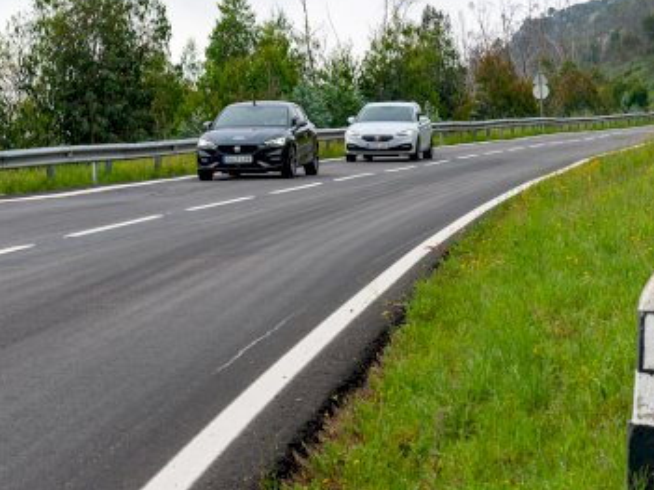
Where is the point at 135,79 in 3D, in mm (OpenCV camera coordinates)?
(-11119, -9632, 65515)

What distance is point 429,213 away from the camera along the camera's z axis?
14665 millimetres

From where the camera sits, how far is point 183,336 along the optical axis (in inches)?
279

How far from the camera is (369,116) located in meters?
30.7

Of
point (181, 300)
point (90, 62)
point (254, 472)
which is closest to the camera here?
point (254, 472)

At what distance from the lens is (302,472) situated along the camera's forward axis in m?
4.72

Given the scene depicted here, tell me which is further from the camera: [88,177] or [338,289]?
[88,177]

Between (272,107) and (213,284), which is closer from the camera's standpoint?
(213,284)

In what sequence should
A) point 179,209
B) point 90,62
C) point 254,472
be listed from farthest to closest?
point 90,62
point 179,209
point 254,472

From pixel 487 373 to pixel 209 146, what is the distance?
1675 centimetres

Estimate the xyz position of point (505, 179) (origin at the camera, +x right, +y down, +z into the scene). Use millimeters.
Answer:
(3114, -1161, 20620)

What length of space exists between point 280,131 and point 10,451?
17943 millimetres

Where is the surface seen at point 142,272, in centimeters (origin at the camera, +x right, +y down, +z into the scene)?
(-153, 24, 945)

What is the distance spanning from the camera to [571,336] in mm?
6508

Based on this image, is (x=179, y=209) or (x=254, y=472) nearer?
(x=254, y=472)

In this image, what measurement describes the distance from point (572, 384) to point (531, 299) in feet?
6.58

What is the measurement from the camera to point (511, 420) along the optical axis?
511 centimetres

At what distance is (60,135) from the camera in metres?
65.3

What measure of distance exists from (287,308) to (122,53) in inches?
2339

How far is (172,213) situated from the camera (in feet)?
48.0

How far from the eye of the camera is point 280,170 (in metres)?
22.2

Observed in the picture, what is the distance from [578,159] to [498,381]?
21418 millimetres

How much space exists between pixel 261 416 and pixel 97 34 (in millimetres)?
62587
